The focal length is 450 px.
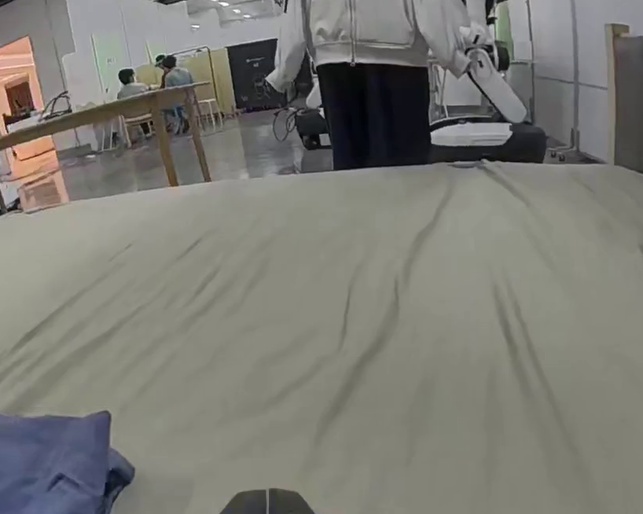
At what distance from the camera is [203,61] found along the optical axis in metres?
6.84

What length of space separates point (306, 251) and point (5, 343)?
438mm

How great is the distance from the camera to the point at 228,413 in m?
0.34

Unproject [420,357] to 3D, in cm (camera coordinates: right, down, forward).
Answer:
(9.1, 9.0, 39.5)

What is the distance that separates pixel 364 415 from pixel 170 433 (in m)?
0.15

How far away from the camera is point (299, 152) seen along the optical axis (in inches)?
162.35

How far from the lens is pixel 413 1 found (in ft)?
3.85

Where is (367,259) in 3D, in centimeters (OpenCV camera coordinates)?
(6.2, 0.3, 60.1)

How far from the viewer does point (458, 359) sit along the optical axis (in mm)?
386

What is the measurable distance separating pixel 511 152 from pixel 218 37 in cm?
640.9

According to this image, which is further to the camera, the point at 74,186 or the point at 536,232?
the point at 74,186

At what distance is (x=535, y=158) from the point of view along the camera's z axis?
7.813ft

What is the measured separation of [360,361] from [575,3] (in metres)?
3.48

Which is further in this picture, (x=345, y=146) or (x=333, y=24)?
(x=345, y=146)

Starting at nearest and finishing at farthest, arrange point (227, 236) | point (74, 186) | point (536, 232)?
point (536, 232) → point (227, 236) → point (74, 186)

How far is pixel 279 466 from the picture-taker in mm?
288

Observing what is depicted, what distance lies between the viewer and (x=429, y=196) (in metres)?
0.85

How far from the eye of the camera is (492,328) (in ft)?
1.40

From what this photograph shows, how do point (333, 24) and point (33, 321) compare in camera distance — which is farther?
point (333, 24)

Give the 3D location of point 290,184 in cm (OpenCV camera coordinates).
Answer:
(-7.2, -17.4, 105.4)

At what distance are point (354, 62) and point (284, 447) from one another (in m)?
1.20

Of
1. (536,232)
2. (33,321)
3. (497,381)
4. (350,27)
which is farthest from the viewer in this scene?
(350,27)

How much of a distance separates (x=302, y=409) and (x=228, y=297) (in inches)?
9.01
